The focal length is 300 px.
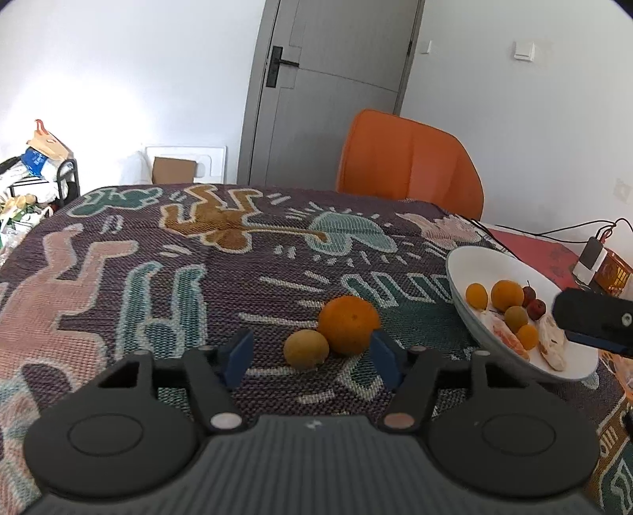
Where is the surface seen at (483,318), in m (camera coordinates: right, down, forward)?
(0.166, 0.052, 0.250)

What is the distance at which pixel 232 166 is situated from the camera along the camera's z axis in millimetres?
1524

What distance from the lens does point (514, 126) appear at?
2.697ft

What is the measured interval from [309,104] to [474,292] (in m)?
1.49

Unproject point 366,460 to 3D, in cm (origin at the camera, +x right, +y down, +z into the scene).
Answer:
(1.0, 3.8, 4.7)

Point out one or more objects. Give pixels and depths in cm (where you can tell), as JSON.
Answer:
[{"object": "patterned tablecloth", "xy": [119, 277], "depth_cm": 20.9}, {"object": "white plate", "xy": [459, 277]}, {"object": "charger", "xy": [592, 262]}, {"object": "small yellow-brown fruit", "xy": [306, 349], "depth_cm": 17.3}, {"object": "orange chair", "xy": [412, 163], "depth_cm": 76.2}]

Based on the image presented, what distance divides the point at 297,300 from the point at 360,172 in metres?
0.51

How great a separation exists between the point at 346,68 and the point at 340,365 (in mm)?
1642

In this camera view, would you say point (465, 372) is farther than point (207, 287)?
No

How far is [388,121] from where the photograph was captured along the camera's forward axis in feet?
2.30

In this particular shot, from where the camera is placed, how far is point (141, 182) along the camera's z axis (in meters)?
1.25

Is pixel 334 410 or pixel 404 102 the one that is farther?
pixel 404 102

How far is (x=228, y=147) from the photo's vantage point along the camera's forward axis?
1.47 metres

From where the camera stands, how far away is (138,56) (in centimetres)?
102.9

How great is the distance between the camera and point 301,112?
4.762ft

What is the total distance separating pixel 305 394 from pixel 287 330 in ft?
0.17

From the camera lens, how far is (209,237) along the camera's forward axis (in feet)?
0.94

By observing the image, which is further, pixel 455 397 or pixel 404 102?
pixel 404 102
